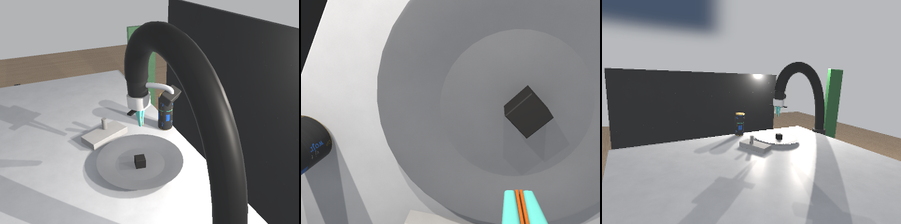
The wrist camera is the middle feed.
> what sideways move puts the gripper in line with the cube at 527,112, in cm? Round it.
It's 2 cm to the right.
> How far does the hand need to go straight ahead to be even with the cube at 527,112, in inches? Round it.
Around 4 in to go.
